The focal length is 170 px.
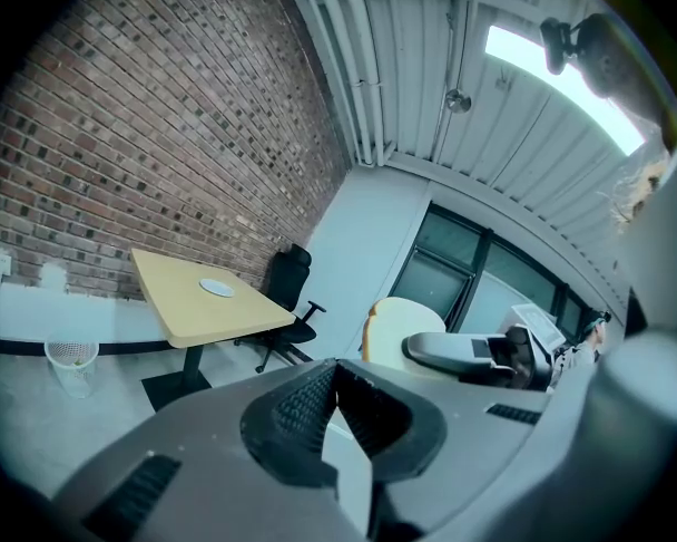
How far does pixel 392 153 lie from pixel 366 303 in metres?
2.080

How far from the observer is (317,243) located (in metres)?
2.122

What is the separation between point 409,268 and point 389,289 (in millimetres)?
574

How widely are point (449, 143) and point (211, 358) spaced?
323.1 centimetres

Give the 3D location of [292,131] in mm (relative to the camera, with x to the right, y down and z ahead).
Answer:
(-375, -1157, 1134)

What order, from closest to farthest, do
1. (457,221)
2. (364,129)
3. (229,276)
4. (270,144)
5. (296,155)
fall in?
(229,276) → (270,144) → (296,155) → (364,129) → (457,221)

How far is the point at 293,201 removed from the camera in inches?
61.93

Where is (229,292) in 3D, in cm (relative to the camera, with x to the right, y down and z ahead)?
(-48.4, 9.5, 66.9)

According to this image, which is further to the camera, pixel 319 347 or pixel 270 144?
pixel 319 347

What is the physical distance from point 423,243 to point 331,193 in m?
1.438

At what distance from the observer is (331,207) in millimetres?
2190

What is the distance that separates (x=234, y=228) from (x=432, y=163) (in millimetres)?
2456

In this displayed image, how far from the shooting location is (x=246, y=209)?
1.149 metres

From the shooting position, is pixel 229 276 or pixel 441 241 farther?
pixel 441 241

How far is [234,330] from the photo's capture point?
450 mm

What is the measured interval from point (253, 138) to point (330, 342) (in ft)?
6.693

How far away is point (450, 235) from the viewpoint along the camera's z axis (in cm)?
218.2

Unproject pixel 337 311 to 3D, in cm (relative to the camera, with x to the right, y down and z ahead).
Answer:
(-0.6, 47.0, 190.1)

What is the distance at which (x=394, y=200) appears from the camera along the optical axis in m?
2.025

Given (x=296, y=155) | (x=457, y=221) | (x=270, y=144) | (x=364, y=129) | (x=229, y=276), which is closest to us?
(x=229, y=276)

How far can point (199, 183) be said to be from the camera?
0.757 metres

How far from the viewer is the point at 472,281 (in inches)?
71.95

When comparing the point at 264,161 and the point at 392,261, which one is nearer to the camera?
the point at 264,161
